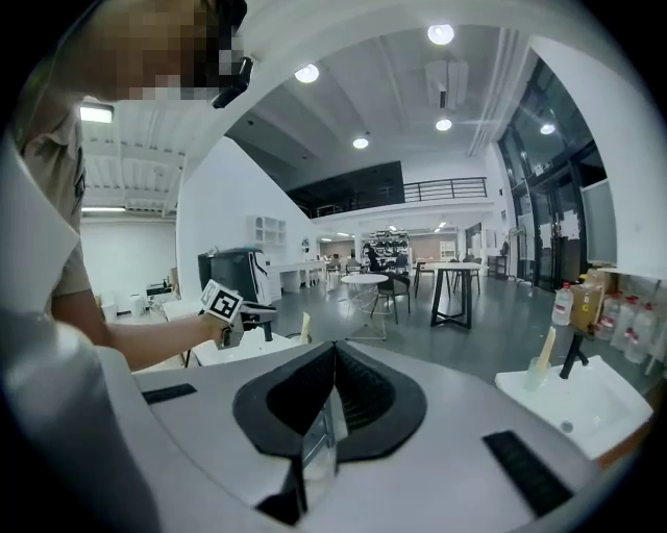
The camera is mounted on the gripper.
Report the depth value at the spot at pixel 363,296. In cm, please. Approx. 340.7 cm.
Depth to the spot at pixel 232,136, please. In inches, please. Approx. 184.2 in.
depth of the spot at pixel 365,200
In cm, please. Approx. 696.8 cm.
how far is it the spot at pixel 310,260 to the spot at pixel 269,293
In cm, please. Approx. 301.6 cm.
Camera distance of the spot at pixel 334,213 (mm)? Approx. 7587 mm.
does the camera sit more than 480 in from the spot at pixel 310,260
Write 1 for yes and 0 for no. 0
